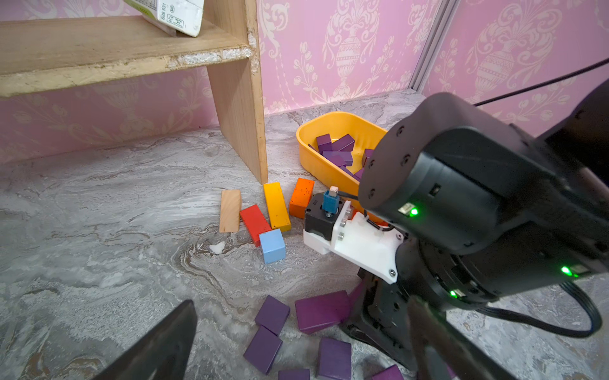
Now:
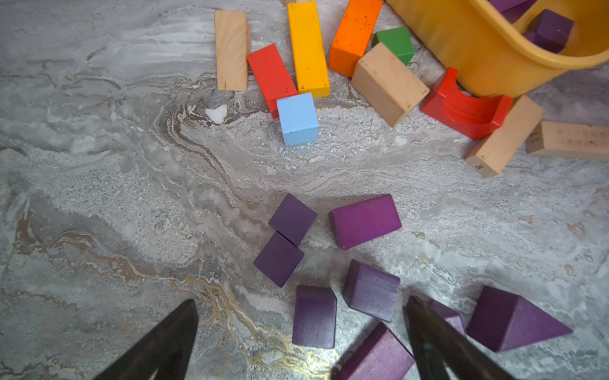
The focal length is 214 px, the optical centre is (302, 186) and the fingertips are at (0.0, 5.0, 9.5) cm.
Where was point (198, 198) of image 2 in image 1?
[199, 310]
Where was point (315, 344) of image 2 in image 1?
out of view
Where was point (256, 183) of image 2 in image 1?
[244, 292]
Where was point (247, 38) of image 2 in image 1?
[240, 202]
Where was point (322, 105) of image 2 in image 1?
[287, 235]
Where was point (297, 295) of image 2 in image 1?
[279, 377]
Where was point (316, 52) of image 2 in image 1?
[281, 206]
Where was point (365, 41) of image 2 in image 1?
[307, 199]
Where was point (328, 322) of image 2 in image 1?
out of view
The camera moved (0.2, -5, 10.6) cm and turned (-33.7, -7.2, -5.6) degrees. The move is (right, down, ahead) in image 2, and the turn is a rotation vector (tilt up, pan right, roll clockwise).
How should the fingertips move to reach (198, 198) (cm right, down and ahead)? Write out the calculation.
Same point in image 1: (199, 310)
Lens distortion: small
Corrected for the turn = (199, 310) rotated by (33.7, 7.2, 5.6) degrees = (237, 163)
Shift in x = 237 - 198 = 39 px
Pixels from centre = 237 - 302 = -65 px
Depth = (focal length * move right - pixels from centre * move ahead) / shift = (214 * 0.2 - (-65) * 10.6) / 39 = (42.8 - (-689)) / 39 = 731.8 / 39 = 18.8 cm
Right of the camera = (x - centre x) * depth / focal length = (198 - 302) * 18.8 / 214 = -9.1 cm
Down from the camera = (y - centre y) * depth / focal length = (198 - 186) * 18.8 / 214 = 1.1 cm
From the fingertips = (right, down, depth) - fingertips = (-9.1, 1.1, 18.8) - (0.0, 5.0, 9.5) = (-9.1, -3.9, 9.3) cm
Between the fingers? no
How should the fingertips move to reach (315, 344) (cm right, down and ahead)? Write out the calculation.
Same point in image 1: out of view, so can't triangulate
Estimated depth ~ 14.6 cm
Right of the camera ~ 0.9 cm
Down from the camera ~ 10.1 cm
From the fingertips = (right, down, depth) - fingertips = (0.9, 10.1, 14.6) - (0.0, 5.0, 9.5) = (0.9, 5.1, 5.1) cm
Between the fingers? no
